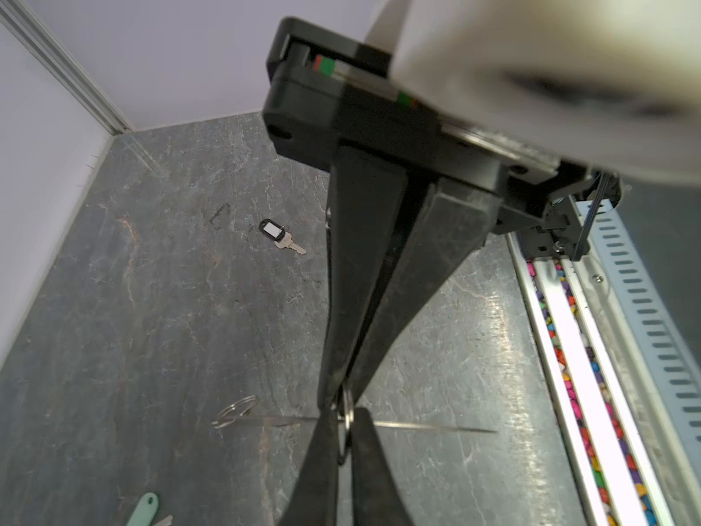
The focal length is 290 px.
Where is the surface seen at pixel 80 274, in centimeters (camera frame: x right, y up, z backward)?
(-43.9, -1.8, -46.0)

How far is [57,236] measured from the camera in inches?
19.80

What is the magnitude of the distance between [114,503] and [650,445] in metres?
0.538

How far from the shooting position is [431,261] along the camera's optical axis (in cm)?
8.0

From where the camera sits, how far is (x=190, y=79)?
1.880 ft

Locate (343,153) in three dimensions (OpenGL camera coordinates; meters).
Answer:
(-0.002, 0.025, -0.073)

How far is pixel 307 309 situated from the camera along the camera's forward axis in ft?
1.247

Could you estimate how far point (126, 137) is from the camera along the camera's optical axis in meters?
0.610

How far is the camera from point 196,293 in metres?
0.414

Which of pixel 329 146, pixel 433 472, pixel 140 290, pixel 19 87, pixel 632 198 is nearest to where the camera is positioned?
pixel 329 146

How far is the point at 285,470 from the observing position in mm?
306

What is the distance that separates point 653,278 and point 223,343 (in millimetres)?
509

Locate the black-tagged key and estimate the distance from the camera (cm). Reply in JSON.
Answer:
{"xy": [278, 234], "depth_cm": 43.5}

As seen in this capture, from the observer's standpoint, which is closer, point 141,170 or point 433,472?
point 433,472

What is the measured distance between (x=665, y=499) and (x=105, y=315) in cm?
65.8

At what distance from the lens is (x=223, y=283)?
0.415 m

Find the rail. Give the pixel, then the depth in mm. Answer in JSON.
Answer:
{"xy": [571, 345], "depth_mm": 327}

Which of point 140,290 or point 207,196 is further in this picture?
point 207,196

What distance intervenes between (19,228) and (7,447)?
318 mm
